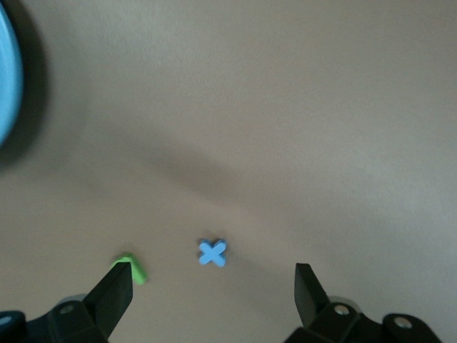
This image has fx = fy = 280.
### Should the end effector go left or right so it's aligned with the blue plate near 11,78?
Left.

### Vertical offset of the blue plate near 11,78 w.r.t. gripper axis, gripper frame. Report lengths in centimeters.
13.2 cm up.

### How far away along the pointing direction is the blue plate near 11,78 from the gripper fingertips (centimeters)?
5.9 cm.

